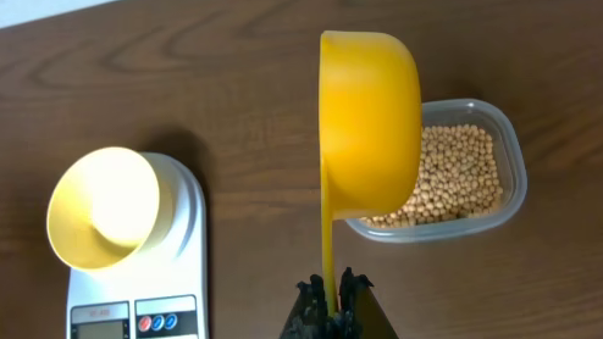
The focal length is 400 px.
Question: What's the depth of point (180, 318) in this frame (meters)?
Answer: 0.398 m

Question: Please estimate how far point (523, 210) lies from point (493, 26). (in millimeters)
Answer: 219 mm

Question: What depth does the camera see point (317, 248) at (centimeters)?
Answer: 40.8 cm

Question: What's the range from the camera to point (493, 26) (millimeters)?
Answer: 447 mm

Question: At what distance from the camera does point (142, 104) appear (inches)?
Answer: 20.3 in

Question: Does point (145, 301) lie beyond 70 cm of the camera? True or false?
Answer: false

